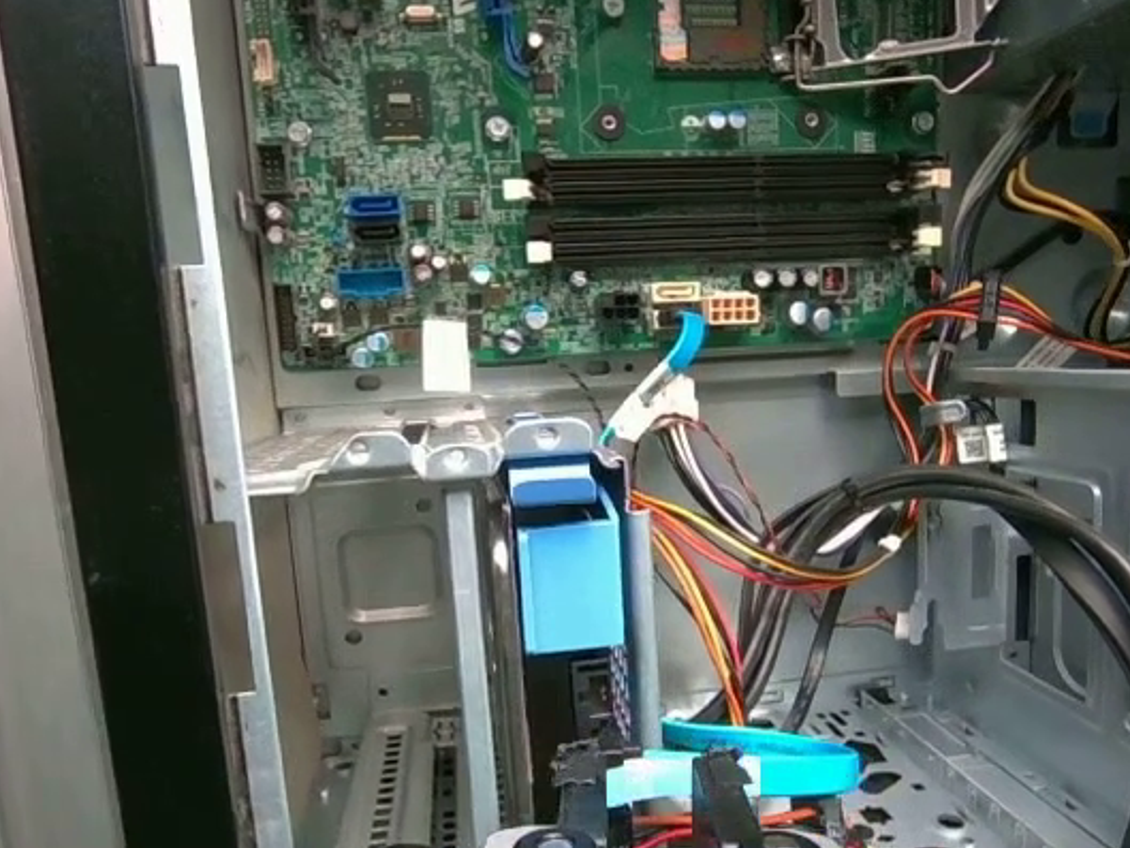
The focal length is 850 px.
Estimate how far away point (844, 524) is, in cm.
28.9
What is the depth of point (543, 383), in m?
0.316
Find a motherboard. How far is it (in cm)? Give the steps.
Pixel: (558, 154)
Opposite edges: (256, 164), (935, 144)
Size in pixels = sqrt((935 - 256)^2 + (164 - 144)^2) = 679 px
Actual size: about 24.5 cm
Distance from the camera = focal length * actual size / size in pixels = 850 * 24.5 / 679 = 30.7 cm
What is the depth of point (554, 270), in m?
0.301
